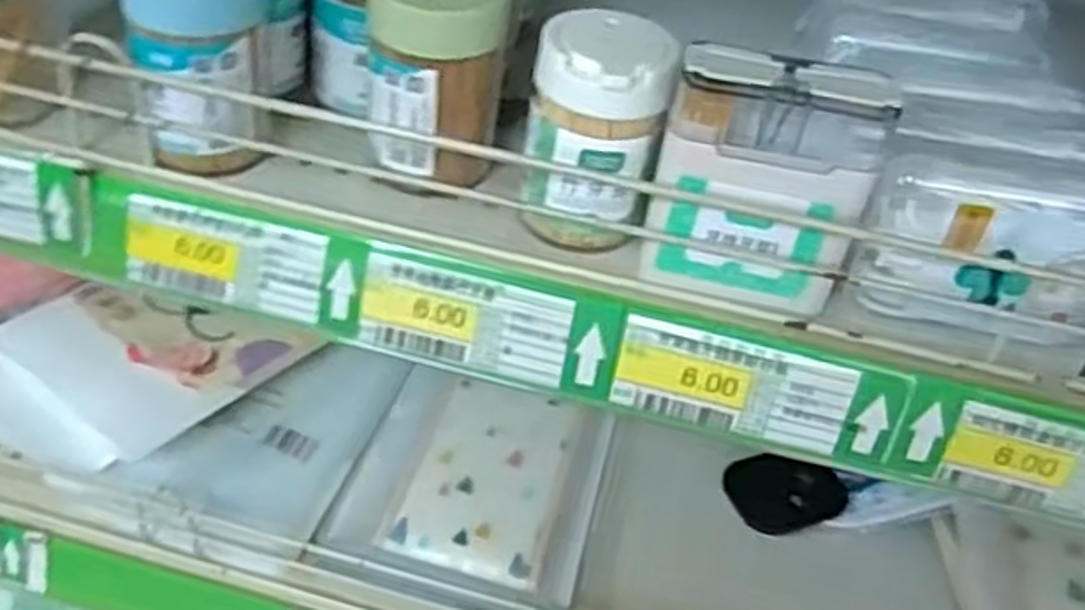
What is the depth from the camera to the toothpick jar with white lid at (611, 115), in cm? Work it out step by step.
Opposite edges: (616, 9), (574, 251)
Physical size across the view ~ 8.8 cm
Apparent size = sqrt((616 - 574)**2 + (251 - 9)**2) = 246 px
Focal length ~ 1050 px
Depth = focal length * physical size / apparent size = 1050 * 8.8 / 246 = 37.6 cm
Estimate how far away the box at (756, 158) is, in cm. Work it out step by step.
Opposite edges: (795, 57), (736, 300)
Physical size across the view ~ 8.4 cm
Apparent size = sqrt((795 - 736)**2 + (300 - 57)**2) = 250 px
Depth = focal length * physical size / apparent size = 1050 * 8.4 / 250 = 35.3 cm
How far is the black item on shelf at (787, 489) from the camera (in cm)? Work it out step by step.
Opposite edges: (721, 474), (849, 505)
Physical size across the view ~ 7.8 cm
Apparent size = sqrt((849 - 721)**2 + (505 - 474)**2) = 132 px
Depth = focal length * physical size / apparent size = 1050 * 7.8 / 132 = 62.0 cm
